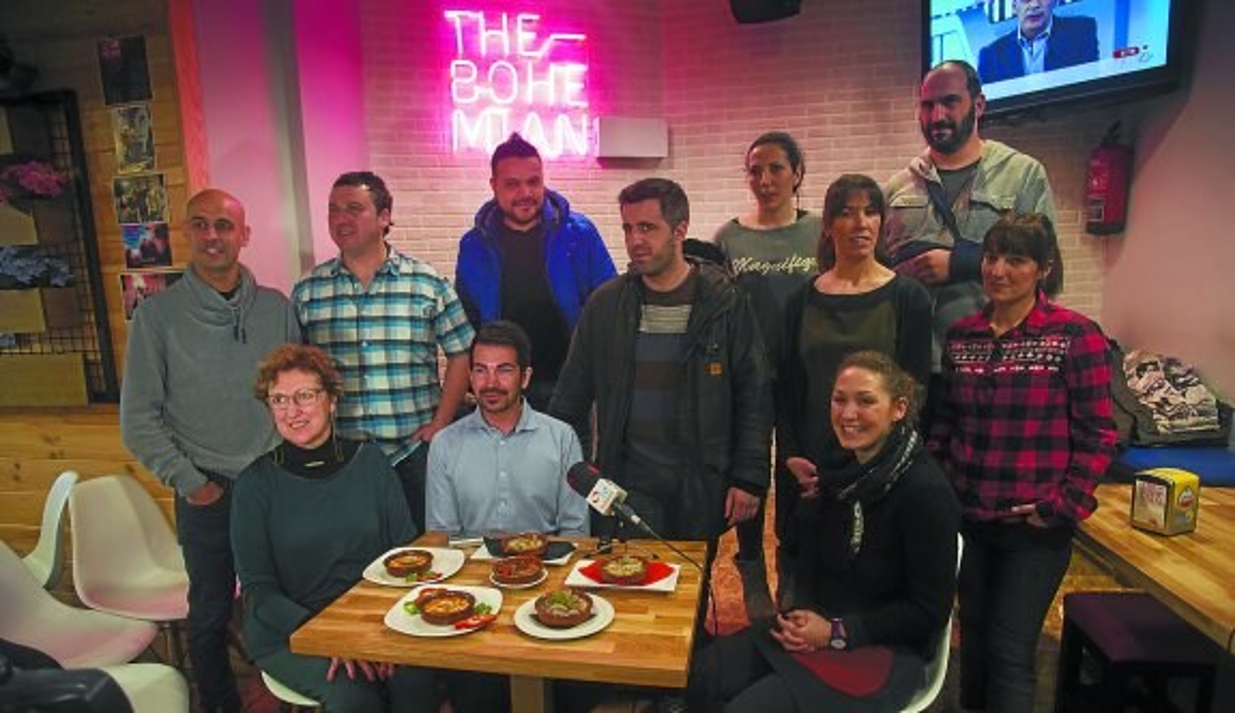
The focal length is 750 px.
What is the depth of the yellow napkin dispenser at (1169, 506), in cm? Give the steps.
Endpoints: (1131, 501), (1199, 501)
Physical size ≈ 20.4 cm
Apparent size = 1199 - 1131 = 68 px
Distance from the camera = focal length × physical size / apparent size = 750 × 20.4 / 68 = 225.0 cm
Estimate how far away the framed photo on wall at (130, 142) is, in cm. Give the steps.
Endpoints: (131, 103), (138, 173)
Physical size ≈ 31.8 cm
Apparent size = √((138 - 131)² + (173 - 103)²) = 70 px
Distance from the camera = focal length × physical size / apparent size = 750 × 31.8 / 70 = 340.7 cm
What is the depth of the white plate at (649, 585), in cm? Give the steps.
Endpoints: (569, 571), (679, 577)
Physical size ≈ 28.2 cm
Apparent size = √((679 - 569)² + (577 - 571)²) = 110 px
Distance from the camera = focal length × physical size / apparent size = 750 × 28.2 / 110 = 192.3 cm
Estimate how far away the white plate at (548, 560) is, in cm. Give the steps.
Endpoints: (471, 554), (574, 553)
Physical size ≈ 29.5 cm
Apparent size = √((574 - 471)² + (554 - 553)²) = 103 px
Distance from the camera = focal length × physical size / apparent size = 750 × 29.5 / 103 = 214.8 cm
